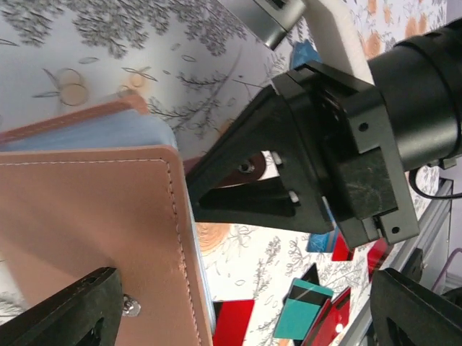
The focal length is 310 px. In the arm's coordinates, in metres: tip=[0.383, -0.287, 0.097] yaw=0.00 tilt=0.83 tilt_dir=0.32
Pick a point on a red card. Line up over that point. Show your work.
Red card: at (234, 311)
Where the gripper would land: (122, 218)
Offset right in the image: about 0.076 m
Offset up in the image: about -0.093 m
Image right, in the arm's axes = (cos(yaw), sin(yaw)) = (cos(0.00), sin(0.00)) = (1.000, 0.000)
Image up, in the arm's axes = (-sin(yaw), cos(yaw)) = (0.000, 1.000)
Move = offset right * image right + offset up * image up = 0.076 * (1.000, 0.000) + (-0.093) * (0.000, 1.000) = (0.076, -0.093) m
New position = tip + move = (0.383, -0.287) + (0.076, -0.093) = (0.459, -0.380) m
Length of the move = sqrt(0.076^2 + (-0.093)^2) = 0.120 m
Lined up before the move (within 0.02 m)? 0.120 >= 0.02, so no
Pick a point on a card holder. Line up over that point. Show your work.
Card holder: at (73, 178)
Where the gripper would land: (122, 218)
Offset right in the image: about -0.036 m
Offset up in the image: about 0.035 m
Image right, in the arm's axes = (cos(yaw), sin(yaw)) = (cos(0.00), sin(0.00)) = (1.000, 0.000)
Image up, in the arm's axes = (-sin(yaw), cos(yaw)) = (0.000, 1.000)
Move = offset right * image right + offset up * image up = -0.036 * (1.000, 0.000) + 0.035 * (0.000, 1.000) = (-0.036, 0.035) m
New position = tip + move = (0.383, -0.287) + (-0.036, 0.035) = (0.347, -0.252) m
Length of the move = sqrt((-0.036)^2 + 0.035^2) = 0.050 m
Lined up before the move (within 0.02 m)? 0.050 >= 0.02, so no
